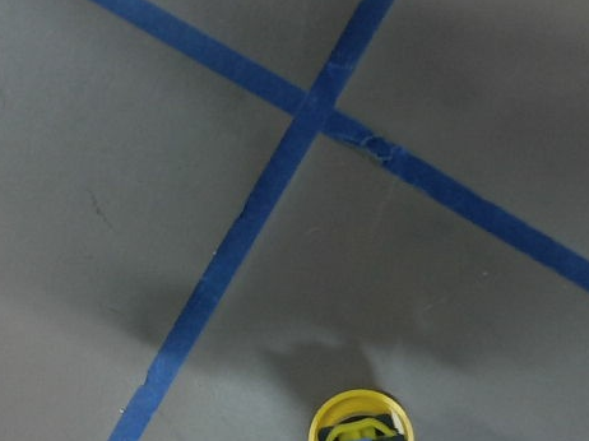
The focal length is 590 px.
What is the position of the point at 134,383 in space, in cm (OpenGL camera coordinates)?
(-5.9, -6.0, -21.6)

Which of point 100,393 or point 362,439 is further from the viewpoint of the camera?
point 100,393

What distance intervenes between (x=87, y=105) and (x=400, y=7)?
0.378ft

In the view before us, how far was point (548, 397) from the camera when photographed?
21.2cm

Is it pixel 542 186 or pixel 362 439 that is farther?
pixel 542 186

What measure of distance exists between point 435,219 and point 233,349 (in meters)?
0.09

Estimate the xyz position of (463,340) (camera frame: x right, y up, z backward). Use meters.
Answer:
(0.062, -0.044, -0.212)

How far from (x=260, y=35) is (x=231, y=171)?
48 millimetres

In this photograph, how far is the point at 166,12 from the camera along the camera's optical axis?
212 millimetres

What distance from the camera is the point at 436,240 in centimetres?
21.2

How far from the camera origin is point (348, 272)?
0.21 meters

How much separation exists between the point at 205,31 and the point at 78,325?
0.376ft

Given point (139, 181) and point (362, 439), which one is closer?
point (362, 439)

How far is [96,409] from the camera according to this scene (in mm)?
217

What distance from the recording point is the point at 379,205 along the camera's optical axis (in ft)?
0.69

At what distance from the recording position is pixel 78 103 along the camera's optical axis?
21.3 centimetres

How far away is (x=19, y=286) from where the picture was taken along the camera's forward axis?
0.708 ft

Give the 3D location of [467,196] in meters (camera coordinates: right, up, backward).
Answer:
(0.062, 0.008, -0.210)

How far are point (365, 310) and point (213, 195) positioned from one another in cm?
6.9

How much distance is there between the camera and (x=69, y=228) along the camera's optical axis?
0.705ft

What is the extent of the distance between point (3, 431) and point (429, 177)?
0.18 metres
